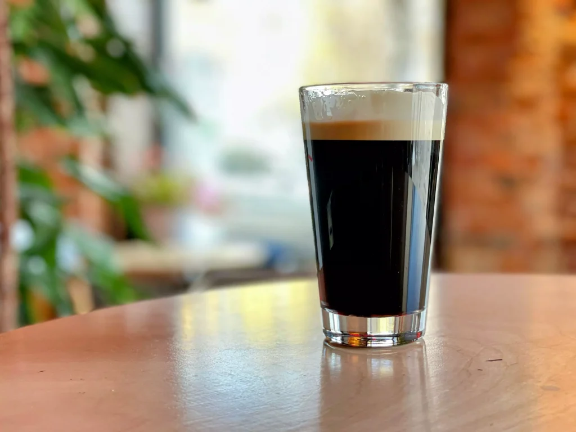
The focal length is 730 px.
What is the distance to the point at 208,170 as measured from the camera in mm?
3707

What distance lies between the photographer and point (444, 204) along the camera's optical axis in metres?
2.42

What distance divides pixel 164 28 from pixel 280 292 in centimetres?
315

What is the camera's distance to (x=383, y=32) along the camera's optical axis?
3244 mm

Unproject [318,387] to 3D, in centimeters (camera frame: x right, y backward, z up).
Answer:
(2, -42, -10)

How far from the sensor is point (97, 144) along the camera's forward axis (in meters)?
3.18

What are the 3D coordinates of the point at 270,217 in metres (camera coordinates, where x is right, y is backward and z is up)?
(-0.09, -3.62, -0.01)

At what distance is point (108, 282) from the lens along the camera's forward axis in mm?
1377

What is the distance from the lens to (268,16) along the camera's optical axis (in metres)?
3.52

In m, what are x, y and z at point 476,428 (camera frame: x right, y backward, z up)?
(0.09, -0.35, -0.10)

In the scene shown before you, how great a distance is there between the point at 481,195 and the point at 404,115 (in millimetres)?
1910

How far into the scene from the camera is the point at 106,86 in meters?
1.29

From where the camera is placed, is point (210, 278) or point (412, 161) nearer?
point (412, 161)

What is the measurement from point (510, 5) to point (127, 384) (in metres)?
2.13

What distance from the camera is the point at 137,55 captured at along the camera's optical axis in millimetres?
1318

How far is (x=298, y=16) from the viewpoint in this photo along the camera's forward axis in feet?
11.4

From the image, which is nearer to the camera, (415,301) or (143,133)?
(415,301)

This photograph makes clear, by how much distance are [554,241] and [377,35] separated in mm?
1370

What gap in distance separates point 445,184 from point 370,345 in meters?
1.95

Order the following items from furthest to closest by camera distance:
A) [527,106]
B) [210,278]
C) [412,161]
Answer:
[210,278]
[527,106]
[412,161]

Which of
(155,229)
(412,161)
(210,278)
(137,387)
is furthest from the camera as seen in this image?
(155,229)

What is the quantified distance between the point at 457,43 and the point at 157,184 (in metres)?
1.69

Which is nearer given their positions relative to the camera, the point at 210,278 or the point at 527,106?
the point at 527,106
